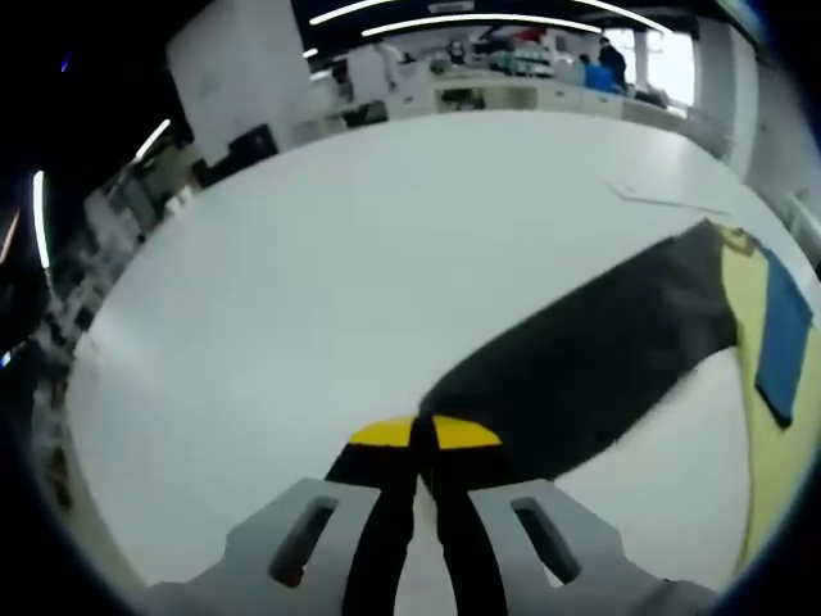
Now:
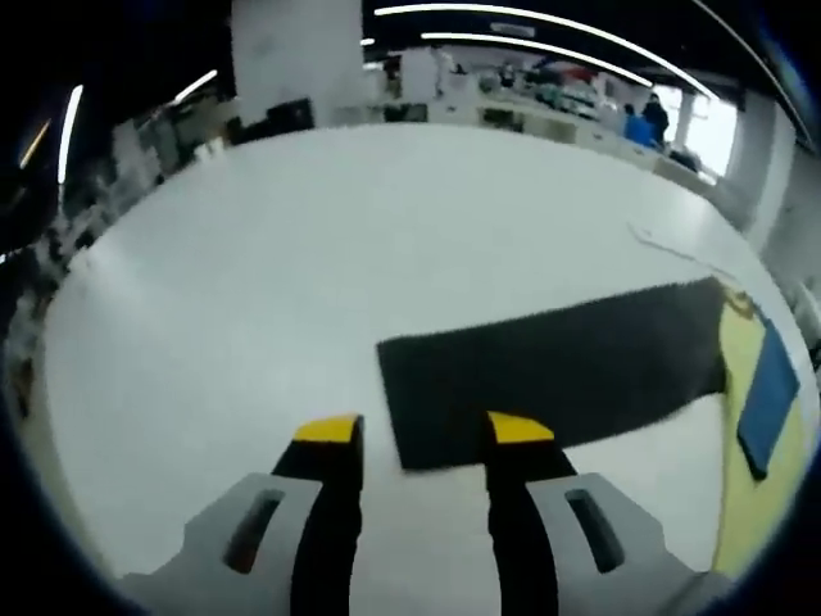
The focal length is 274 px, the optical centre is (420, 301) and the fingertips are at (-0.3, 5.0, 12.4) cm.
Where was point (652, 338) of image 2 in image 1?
[658, 303]
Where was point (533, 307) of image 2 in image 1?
[539, 299]
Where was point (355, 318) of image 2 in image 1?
[364, 337]
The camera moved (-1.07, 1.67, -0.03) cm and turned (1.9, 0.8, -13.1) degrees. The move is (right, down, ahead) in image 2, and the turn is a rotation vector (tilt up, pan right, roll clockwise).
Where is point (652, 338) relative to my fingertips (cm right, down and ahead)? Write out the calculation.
Match in image 1: (658, 303)
Lens distortion: too large to triangulate
Depth ≈ 16.4 cm
Right of the camera ≈ 19.2 cm
Down from the camera ≈ 3.0 cm
From the fingertips = (right, down, depth) - fingertips = (19.2, 3.0, 16.4) - (-0.3, 5.0, 12.4) = (19.5, -2.0, 4.0) cm
Is that point where the fingertips would close? no
